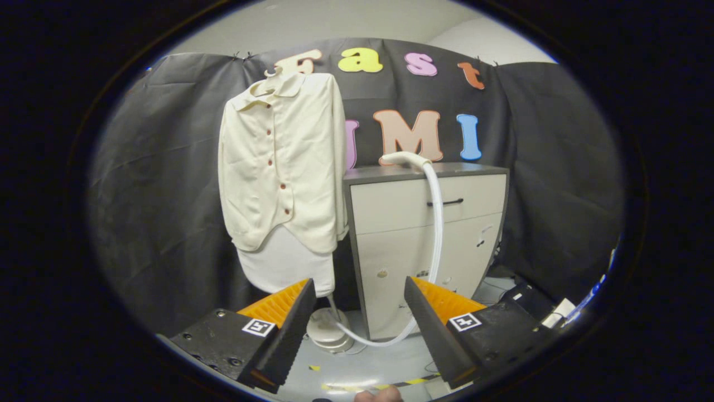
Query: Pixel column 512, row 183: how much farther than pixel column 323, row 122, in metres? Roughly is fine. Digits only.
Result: 0.49
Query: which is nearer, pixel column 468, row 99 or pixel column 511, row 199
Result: pixel column 468, row 99
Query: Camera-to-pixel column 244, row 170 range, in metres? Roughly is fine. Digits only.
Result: 0.45
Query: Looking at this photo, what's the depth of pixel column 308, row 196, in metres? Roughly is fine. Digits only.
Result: 0.46
